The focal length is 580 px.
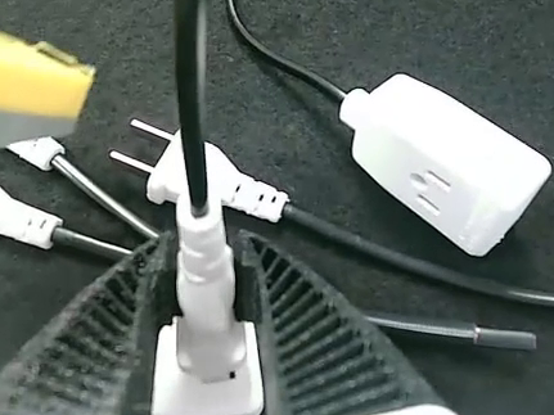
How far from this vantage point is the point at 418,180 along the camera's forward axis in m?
0.161

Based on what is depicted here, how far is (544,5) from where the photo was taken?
21.1 cm

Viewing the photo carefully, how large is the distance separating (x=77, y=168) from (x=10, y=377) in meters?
0.095

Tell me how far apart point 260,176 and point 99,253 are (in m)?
0.052

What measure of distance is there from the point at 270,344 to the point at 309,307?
0.012 m

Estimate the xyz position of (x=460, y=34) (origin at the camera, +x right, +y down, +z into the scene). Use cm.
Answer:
(6.4, -6.0, 20.4)

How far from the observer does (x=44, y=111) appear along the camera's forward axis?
0.087 m

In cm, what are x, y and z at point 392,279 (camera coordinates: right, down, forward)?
(3.1, 2.0, 16.2)

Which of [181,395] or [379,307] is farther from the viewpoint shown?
[379,307]

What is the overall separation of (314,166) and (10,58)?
0.109 metres

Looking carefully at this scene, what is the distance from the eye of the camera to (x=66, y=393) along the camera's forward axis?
8.4 centimetres

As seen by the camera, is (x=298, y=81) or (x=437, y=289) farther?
(x=298, y=81)

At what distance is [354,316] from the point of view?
102mm

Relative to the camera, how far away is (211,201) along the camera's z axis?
0.352ft

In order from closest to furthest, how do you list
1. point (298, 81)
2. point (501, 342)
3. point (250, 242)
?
point (250, 242) → point (501, 342) → point (298, 81)

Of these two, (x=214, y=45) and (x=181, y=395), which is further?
(x=214, y=45)

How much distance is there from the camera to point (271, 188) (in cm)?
16.8

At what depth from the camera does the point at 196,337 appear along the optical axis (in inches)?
4.81

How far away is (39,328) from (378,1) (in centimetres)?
15.6

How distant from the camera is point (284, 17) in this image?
0.206m

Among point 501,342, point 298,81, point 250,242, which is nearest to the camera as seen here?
point 250,242

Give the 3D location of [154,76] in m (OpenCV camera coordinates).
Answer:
(-0.041, -0.044, 0.193)

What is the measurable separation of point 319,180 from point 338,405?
0.098m
